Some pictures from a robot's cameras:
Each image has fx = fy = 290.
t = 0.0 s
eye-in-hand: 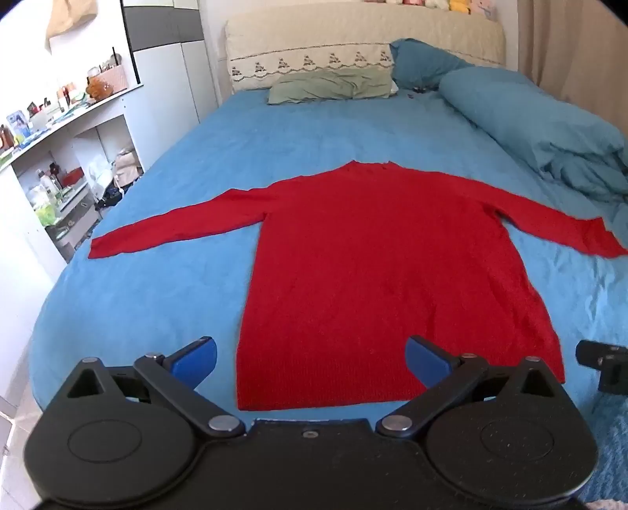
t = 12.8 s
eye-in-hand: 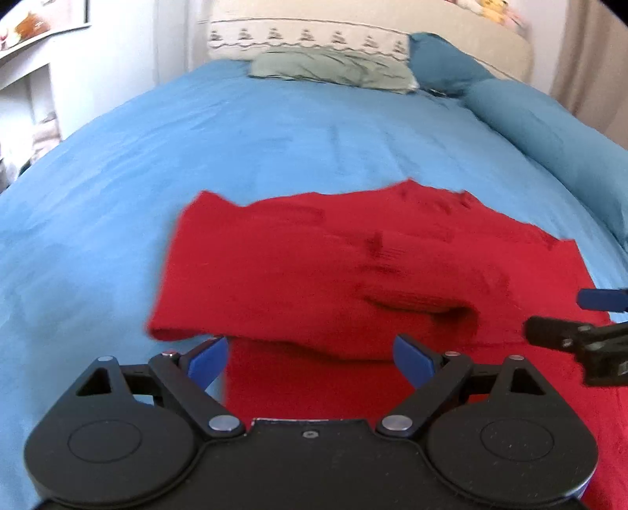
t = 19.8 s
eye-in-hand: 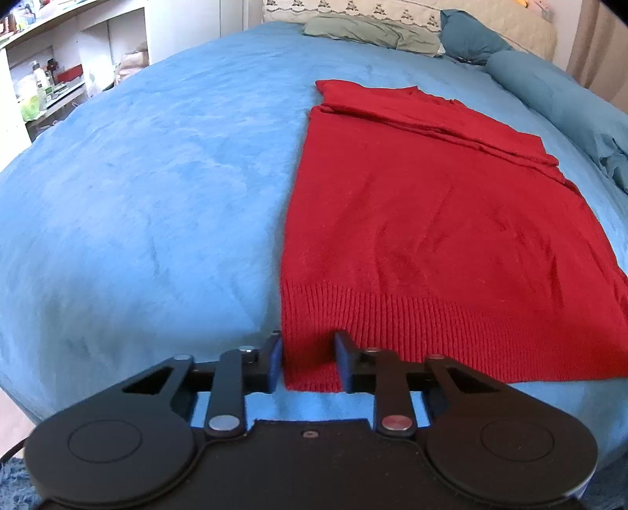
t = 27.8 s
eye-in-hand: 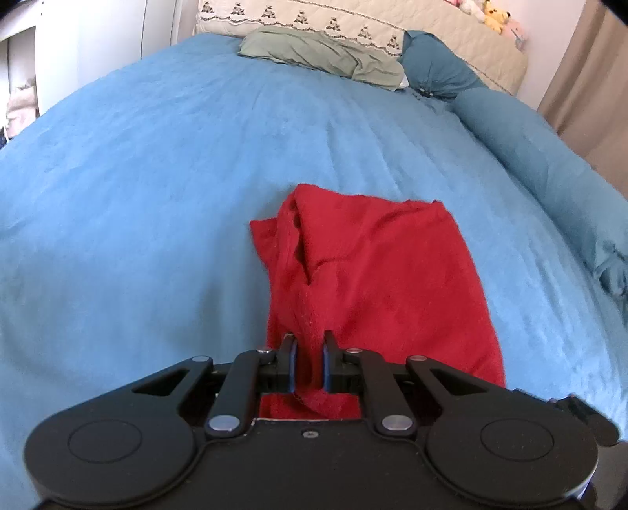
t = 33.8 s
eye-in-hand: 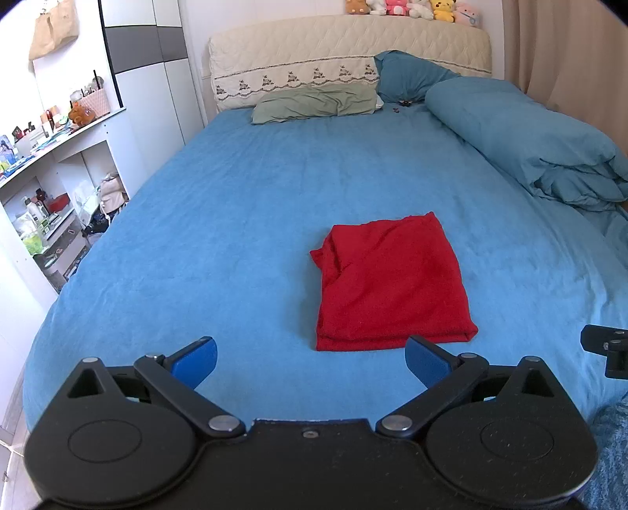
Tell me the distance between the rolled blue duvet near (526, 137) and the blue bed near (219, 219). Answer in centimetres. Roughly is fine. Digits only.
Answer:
84
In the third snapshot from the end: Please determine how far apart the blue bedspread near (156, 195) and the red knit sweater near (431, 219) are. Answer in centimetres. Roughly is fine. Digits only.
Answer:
24
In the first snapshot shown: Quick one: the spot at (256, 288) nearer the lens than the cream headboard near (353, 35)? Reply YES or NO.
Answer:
YES
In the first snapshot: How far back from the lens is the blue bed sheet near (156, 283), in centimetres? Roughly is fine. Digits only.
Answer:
45
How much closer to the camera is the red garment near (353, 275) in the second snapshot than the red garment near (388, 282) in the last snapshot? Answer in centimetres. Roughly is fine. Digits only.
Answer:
20
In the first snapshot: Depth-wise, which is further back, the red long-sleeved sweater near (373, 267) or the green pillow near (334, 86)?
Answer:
green pillow
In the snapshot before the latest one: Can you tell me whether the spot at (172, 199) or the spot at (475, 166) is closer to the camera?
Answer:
spot at (172, 199)
